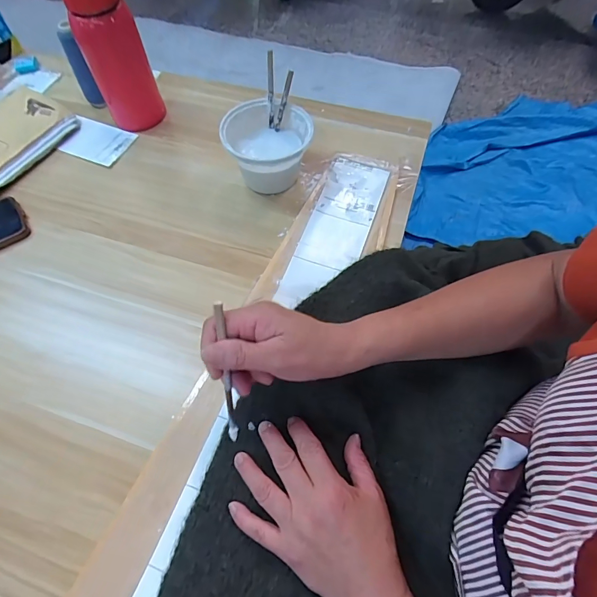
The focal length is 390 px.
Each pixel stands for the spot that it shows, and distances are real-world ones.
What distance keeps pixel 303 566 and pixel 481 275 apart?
295 millimetres

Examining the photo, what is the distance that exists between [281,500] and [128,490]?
146mm

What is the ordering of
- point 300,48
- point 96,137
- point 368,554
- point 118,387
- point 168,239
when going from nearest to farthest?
point 368,554 < point 118,387 < point 168,239 < point 96,137 < point 300,48

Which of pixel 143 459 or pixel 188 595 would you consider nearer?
pixel 188 595

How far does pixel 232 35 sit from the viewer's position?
192.1 cm

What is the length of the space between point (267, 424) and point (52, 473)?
8.13 inches

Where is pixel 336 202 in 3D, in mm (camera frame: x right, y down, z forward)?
(48, -123, 508)

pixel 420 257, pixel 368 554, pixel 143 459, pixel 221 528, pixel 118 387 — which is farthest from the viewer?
pixel 420 257

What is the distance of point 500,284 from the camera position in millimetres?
358

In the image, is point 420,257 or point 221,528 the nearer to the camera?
point 221,528

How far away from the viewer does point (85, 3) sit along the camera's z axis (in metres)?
0.476

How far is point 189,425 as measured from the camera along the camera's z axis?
1.239 ft

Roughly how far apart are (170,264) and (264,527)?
30.6cm

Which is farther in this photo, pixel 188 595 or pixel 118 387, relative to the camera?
pixel 118 387

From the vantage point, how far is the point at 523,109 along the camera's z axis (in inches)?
63.44

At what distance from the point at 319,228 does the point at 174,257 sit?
0.183m

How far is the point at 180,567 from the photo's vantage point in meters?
0.307

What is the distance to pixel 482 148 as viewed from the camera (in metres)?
1.518

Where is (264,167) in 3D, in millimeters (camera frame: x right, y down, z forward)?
(-41, -156, 471)

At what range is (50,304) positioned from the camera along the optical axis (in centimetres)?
45.2

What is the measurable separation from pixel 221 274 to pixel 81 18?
35.7cm

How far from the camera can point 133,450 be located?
0.369 m

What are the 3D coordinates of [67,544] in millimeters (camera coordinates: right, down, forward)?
(-200, 213, 331)
